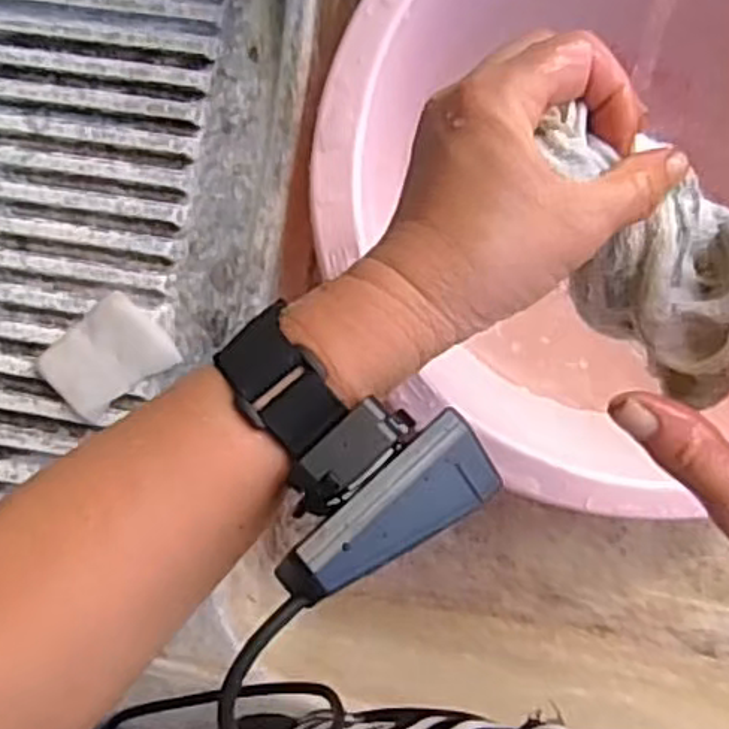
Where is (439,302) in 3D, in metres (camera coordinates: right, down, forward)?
(0.022, -0.019, 0.275)

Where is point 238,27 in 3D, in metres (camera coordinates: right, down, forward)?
(-0.070, -0.184, 0.474)

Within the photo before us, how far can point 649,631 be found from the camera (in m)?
0.571

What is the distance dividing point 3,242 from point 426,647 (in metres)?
0.324

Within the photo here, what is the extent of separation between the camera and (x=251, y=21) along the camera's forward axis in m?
0.474

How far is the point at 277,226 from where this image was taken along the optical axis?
46.0 centimetres

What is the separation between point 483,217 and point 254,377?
0.085m

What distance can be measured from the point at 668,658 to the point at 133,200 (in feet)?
1.326

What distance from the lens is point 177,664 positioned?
439 millimetres

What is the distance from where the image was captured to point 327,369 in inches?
10.53

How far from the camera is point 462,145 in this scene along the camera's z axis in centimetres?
27.9

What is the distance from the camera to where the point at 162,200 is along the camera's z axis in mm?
469

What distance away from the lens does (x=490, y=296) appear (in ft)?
0.917

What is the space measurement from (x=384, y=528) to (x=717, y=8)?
0.410m

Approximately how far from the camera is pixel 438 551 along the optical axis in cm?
58.4

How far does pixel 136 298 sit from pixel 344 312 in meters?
0.224

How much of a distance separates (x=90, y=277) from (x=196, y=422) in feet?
0.762

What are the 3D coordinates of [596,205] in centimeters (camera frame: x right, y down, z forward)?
(7.2, -5.1, 28.4)
